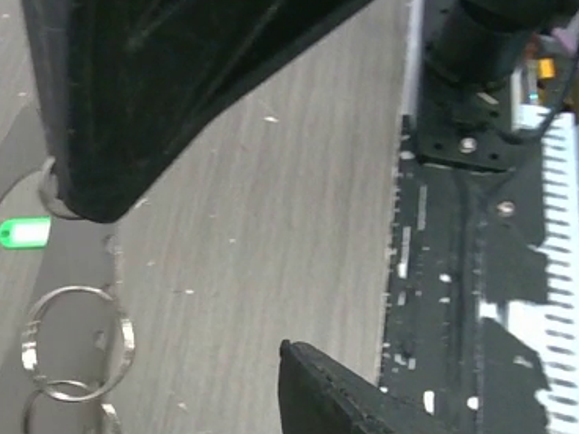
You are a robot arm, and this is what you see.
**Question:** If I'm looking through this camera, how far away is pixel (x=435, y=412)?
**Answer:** 437 mm

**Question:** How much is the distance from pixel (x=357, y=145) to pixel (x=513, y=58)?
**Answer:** 127 mm

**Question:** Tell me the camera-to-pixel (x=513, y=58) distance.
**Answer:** 551 mm

